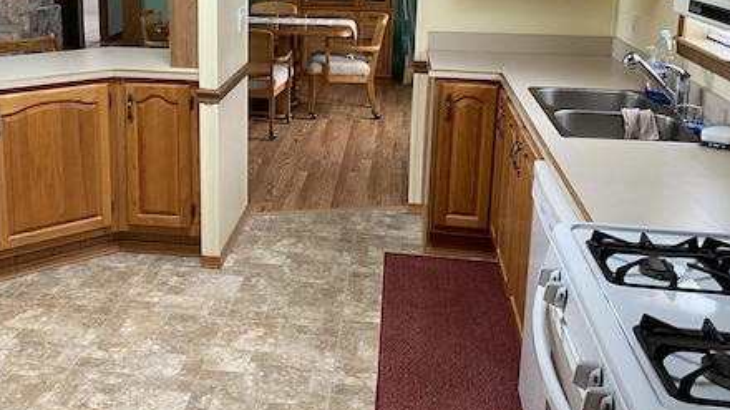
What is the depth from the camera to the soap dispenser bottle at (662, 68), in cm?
296.7
